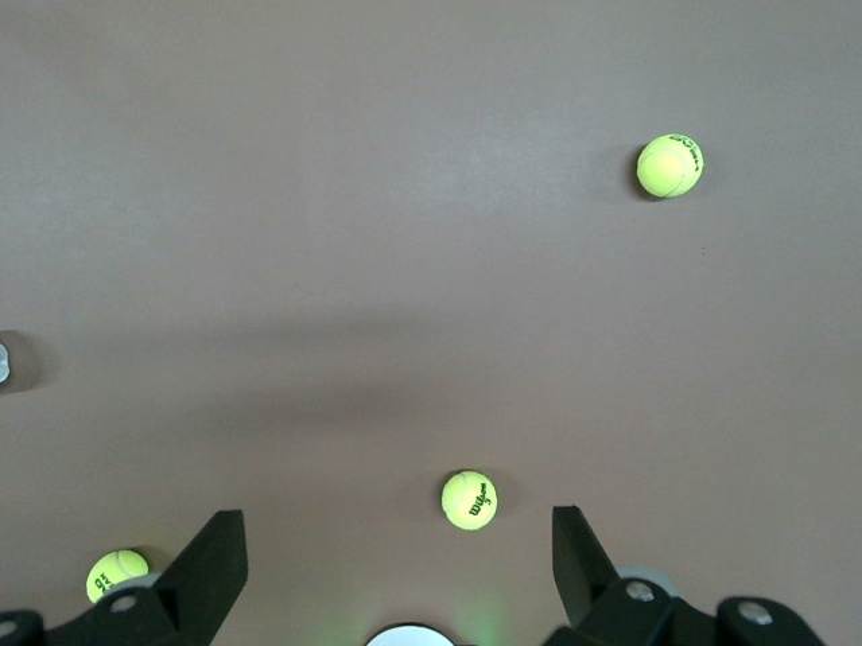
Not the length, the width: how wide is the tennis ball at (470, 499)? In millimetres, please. 69
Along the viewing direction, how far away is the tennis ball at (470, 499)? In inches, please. 24.3
